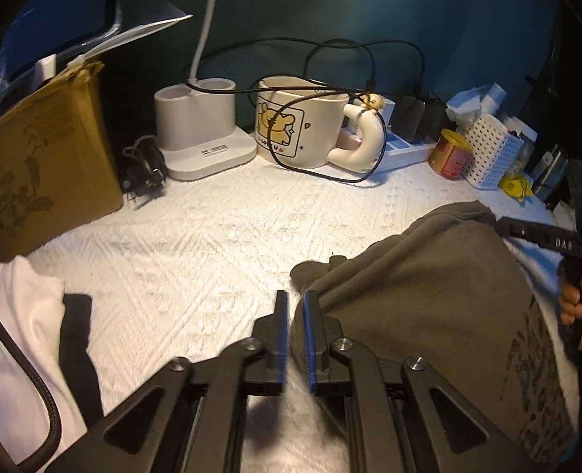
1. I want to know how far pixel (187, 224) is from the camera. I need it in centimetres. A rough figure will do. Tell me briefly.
Roughly 17 centimetres from the viewpoint.
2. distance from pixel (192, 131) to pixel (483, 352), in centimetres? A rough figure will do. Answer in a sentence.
I get 30 centimetres.
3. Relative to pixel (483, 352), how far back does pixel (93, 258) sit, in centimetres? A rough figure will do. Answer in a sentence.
It's 3 centimetres deeper.
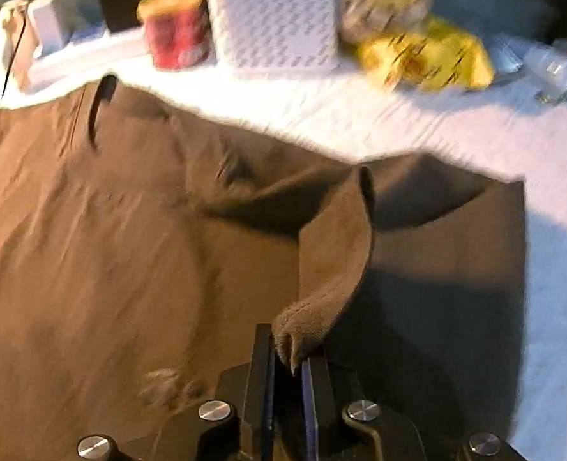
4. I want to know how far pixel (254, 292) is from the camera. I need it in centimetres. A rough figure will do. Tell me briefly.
Roughly 16 centimetres from the viewpoint.
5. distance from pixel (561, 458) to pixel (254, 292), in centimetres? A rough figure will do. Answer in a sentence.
I get 15 centimetres.
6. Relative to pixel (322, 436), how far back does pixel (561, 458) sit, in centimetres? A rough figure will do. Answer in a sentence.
It's 4 centimetres deeper.
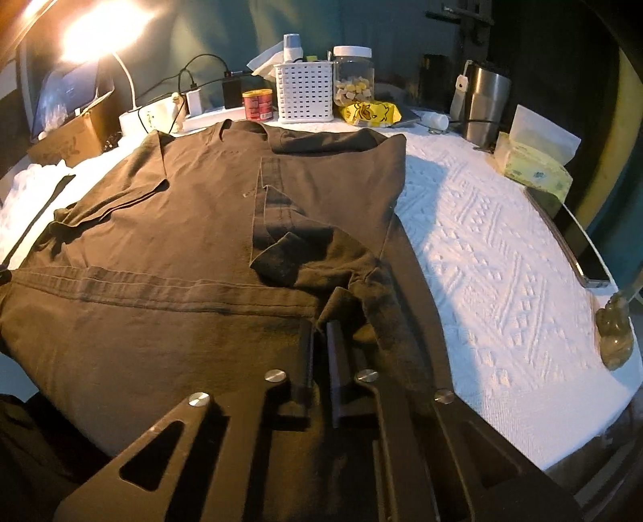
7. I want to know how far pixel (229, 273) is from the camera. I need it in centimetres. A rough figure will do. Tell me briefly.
Roughly 15 centimetres from the viewpoint.
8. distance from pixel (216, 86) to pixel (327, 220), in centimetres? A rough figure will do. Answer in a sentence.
I get 45 centimetres.
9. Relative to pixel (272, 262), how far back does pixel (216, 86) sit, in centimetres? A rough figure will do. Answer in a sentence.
It's 24 centimetres deeper.
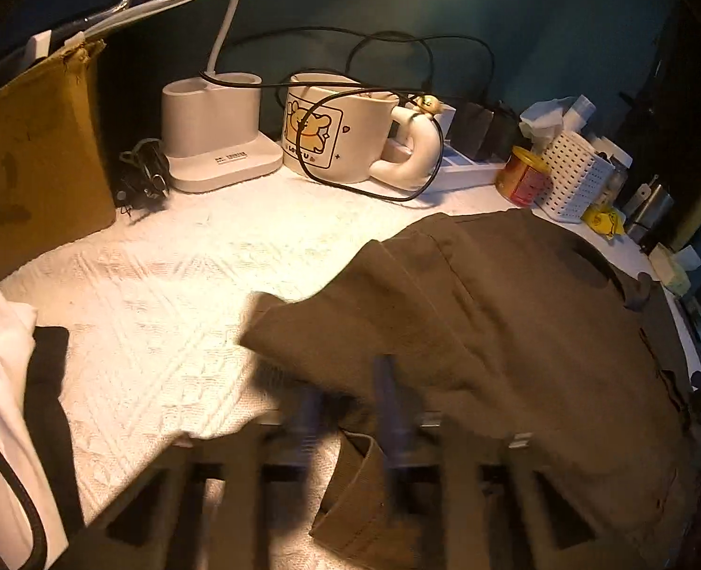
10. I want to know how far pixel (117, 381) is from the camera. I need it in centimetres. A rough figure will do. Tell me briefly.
Roughly 9 centimetres from the viewpoint.
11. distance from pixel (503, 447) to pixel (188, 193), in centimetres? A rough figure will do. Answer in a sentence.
I get 23 centimetres.
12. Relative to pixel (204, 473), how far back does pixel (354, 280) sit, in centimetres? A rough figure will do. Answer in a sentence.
It's 6 centimetres deeper.
